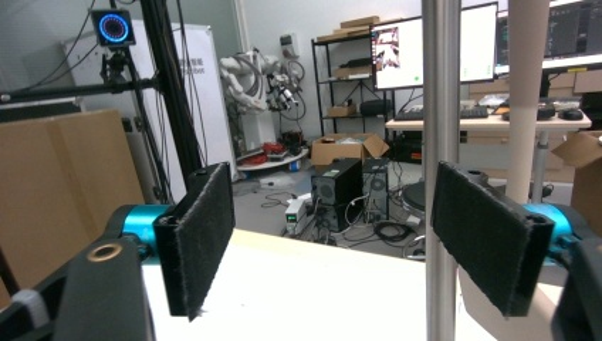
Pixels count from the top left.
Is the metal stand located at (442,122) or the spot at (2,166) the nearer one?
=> The metal stand located at (442,122).
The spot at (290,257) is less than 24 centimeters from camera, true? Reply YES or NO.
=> NO.
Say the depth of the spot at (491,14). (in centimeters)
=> 142.9 centimeters.
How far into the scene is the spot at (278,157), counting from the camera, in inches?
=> 119.6 inches.
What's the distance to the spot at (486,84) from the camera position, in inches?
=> 82.6 inches.
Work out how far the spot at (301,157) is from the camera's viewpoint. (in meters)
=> 3.146 meters.
